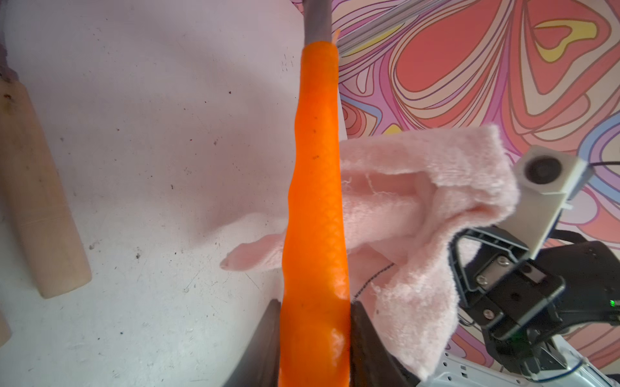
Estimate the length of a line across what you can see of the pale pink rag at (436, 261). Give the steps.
Physical span ≈ 13.7 cm
Edge pixels: (424, 131), (444, 348)
Apparent span = √((444 − 424)² + (348 − 131)²) = 218 px
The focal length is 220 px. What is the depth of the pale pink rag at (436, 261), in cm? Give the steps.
Distance from the camera = focal length × physical span / apparent span = 220 × 13.7 / 218 = 13.8 cm
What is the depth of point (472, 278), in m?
0.173
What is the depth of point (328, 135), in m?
0.093
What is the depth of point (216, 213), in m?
0.257
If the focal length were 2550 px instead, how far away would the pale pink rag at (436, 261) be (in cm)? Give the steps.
Distance from the camera = focal length × physical span / apparent span = 2550 × 13.7 / 218 = 160.3 cm
